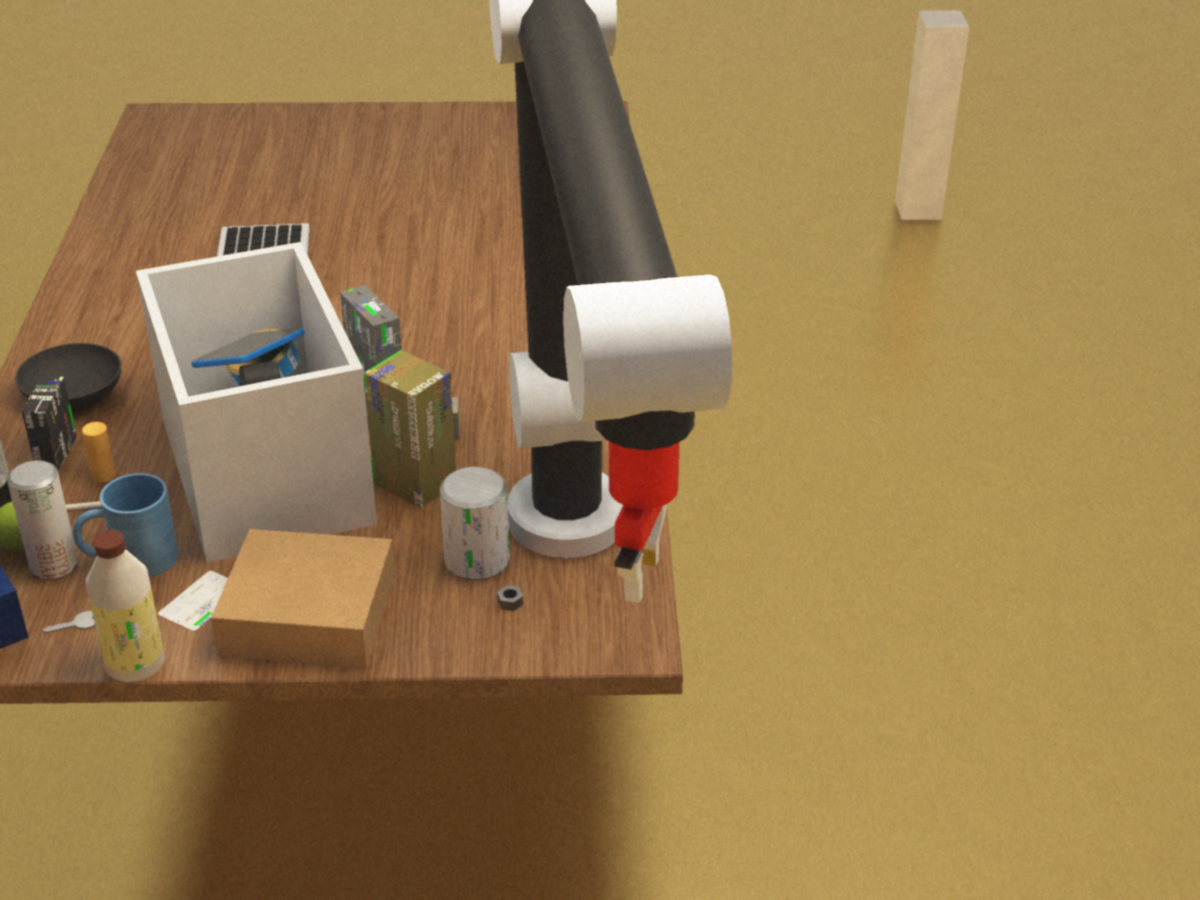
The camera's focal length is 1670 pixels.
What's the z-distance of the key @ (78, 622) from the camera? Roughly is fine.
1.8 m
Need depth of the cylinder @ (99, 452) from the camera. Roughly is fine.
2.0 m
What's the distance between the key @ (78, 622) and the can @ (475, 523)? Roughly is fine.
0.4 m
How far is the point at (42, 489) from the point at (262, 256)? Roughly is fine.
0.4 m
